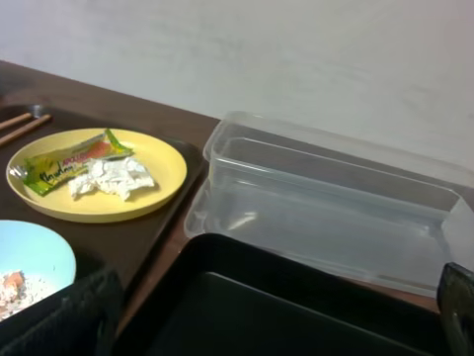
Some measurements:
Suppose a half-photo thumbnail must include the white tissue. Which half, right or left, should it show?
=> Left
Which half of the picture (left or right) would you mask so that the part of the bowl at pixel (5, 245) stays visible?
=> Right
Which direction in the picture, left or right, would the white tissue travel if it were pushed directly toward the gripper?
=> Right
